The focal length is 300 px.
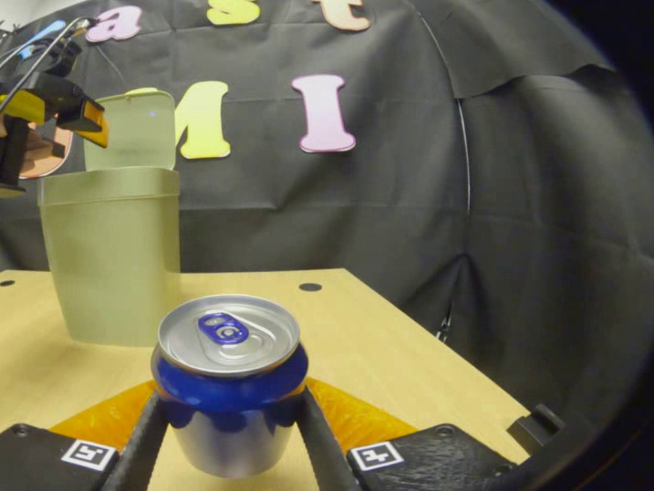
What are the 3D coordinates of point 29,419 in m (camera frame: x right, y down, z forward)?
(-0.298, 0.227, 0.127)

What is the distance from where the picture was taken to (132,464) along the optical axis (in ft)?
0.16

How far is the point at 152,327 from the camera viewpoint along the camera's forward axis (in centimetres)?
36.2

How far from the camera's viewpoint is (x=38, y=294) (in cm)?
42.6

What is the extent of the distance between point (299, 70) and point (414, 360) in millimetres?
896

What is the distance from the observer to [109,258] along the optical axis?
12.18 inches

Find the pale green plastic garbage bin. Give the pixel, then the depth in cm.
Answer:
[113, 255], 31.1 cm

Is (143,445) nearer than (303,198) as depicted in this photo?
Yes

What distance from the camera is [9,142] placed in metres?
0.13

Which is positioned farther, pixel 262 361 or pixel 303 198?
pixel 303 198

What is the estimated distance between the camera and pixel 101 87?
23.88 inches

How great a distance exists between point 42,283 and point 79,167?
16.74 inches

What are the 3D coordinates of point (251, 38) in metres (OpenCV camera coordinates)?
(-0.175, -0.788, 0.718)

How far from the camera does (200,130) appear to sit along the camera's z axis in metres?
0.74

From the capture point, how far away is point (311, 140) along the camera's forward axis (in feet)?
2.57

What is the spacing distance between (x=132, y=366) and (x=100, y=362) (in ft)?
0.17

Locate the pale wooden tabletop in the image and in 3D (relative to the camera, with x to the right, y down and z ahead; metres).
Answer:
(398,344), at (0.126, 0.176, 0.443)

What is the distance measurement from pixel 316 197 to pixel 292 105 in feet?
1.05

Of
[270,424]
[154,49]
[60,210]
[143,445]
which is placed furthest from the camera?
[154,49]
